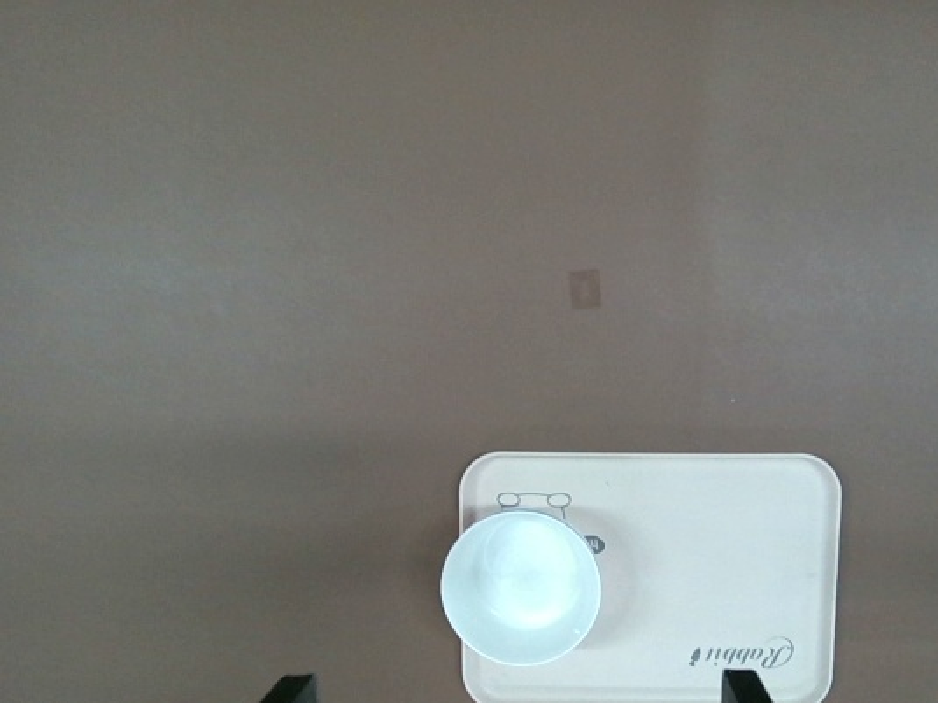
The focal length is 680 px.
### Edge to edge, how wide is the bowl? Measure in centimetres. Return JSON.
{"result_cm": 12}

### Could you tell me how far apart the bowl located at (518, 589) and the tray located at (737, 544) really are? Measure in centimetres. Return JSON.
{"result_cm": 18}

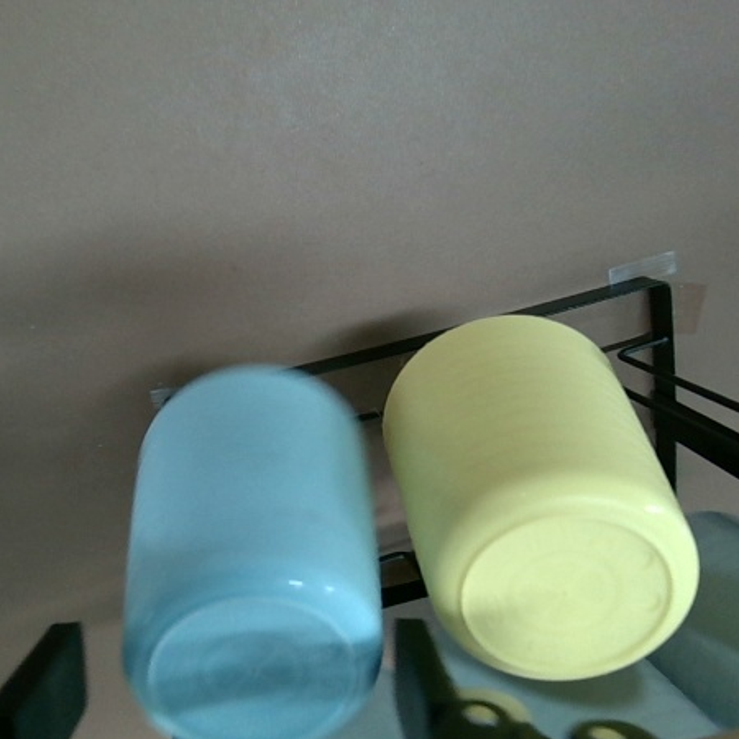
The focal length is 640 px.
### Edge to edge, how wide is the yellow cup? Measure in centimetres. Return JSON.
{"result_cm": 6}

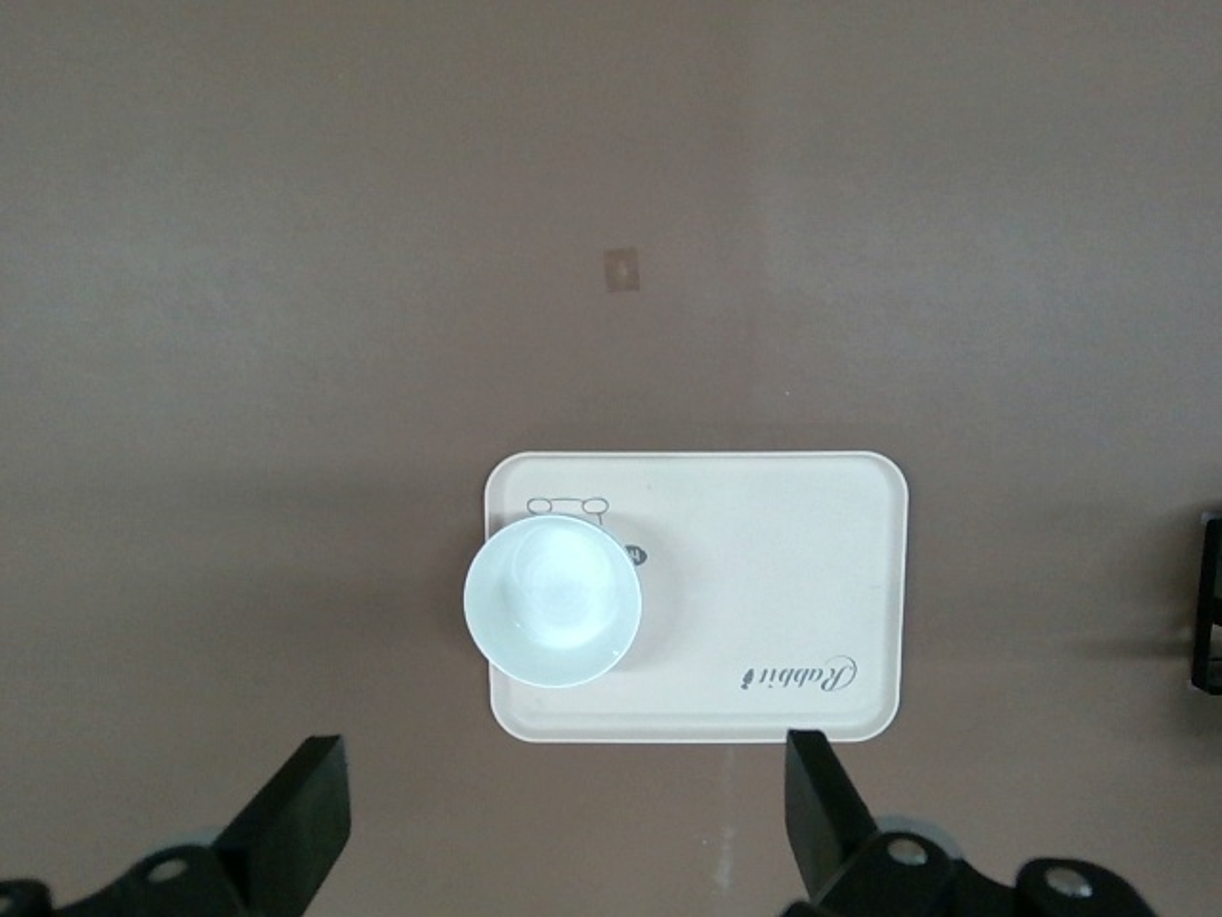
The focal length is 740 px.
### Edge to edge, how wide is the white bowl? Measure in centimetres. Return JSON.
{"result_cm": 12}

